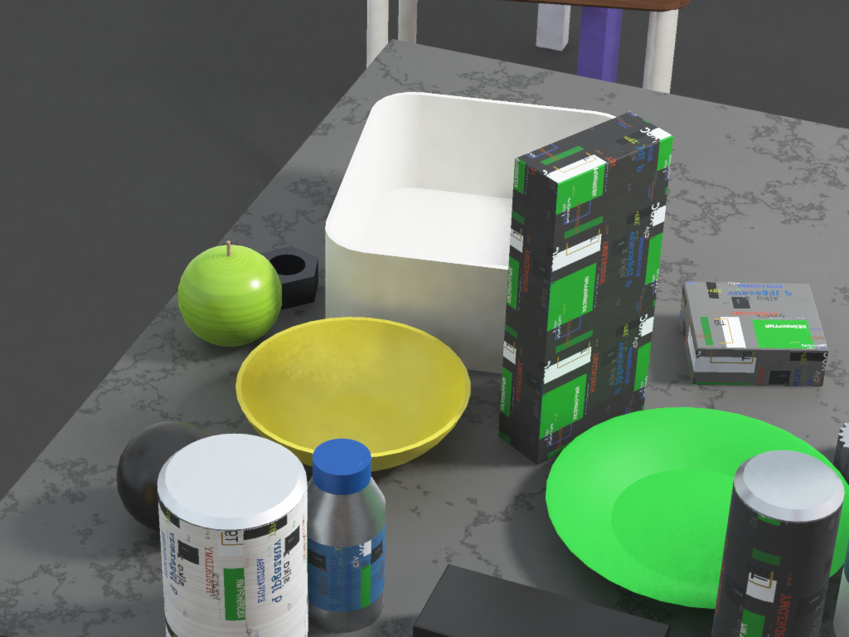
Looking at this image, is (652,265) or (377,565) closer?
(377,565)

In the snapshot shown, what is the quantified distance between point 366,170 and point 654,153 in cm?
29.3

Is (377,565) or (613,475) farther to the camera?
(613,475)

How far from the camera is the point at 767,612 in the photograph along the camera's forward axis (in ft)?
3.363

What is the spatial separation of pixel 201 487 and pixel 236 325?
26.5 cm

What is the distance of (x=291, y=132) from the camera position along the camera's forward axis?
329.6 cm

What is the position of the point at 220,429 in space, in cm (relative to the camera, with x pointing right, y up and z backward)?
(-12.1, -6.6, -124.7)

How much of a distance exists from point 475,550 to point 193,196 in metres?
2.027

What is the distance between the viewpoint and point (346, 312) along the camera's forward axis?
129.7 cm

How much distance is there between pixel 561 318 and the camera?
46.21 inches

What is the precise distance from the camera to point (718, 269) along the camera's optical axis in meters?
1.403

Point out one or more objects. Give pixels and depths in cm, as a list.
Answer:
- box (582, 282): 117.1 cm
- plate (662, 498): 119.9 cm

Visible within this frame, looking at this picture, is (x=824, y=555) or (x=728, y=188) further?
(x=728, y=188)

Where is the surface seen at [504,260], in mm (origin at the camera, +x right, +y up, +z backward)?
(53, 39, -1400)

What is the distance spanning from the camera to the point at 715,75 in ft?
11.445

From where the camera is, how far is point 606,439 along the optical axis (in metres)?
1.221

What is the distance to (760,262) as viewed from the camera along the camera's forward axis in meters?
1.411

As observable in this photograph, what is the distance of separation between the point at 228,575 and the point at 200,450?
67 millimetres
